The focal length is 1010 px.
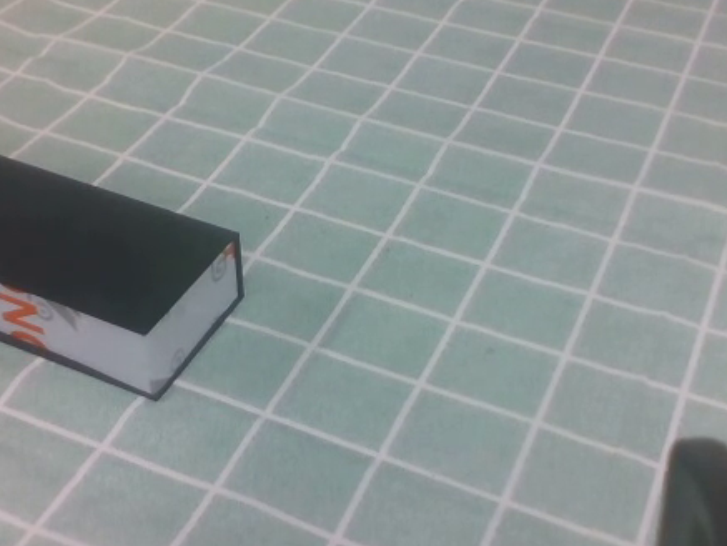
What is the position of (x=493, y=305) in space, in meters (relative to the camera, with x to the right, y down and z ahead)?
(0.059, 0.015, 0.456)

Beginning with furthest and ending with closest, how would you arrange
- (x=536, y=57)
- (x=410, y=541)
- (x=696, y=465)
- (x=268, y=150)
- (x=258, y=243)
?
(x=536, y=57)
(x=268, y=150)
(x=258, y=243)
(x=410, y=541)
(x=696, y=465)

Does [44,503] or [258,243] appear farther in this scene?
[258,243]

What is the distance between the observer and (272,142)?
21.73 inches

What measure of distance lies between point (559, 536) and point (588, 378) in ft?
0.268

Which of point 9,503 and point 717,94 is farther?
point 717,94

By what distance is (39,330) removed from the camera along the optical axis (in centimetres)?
41.1

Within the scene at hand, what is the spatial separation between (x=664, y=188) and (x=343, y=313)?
189mm

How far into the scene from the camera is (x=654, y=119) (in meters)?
0.573

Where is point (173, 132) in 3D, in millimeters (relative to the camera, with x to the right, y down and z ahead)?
(-104, -77, 558)

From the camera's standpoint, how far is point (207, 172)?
0.530m

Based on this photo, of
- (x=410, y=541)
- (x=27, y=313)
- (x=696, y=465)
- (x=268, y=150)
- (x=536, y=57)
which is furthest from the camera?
(x=536, y=57)

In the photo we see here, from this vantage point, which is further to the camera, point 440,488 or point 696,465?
point 440,488

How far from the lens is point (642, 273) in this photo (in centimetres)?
47.4

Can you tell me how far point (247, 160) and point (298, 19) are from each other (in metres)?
0.158

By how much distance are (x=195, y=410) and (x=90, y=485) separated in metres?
0.051

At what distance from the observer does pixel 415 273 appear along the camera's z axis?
1.547 ft

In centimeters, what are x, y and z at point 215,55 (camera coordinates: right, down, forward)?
(-9.0, -13.1, 62.2)

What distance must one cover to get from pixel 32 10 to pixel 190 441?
0.382 meters

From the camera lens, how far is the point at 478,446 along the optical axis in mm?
393

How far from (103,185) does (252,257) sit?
9.7 cm

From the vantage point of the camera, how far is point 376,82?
0.601 meters

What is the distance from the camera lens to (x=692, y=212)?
50.9 cm
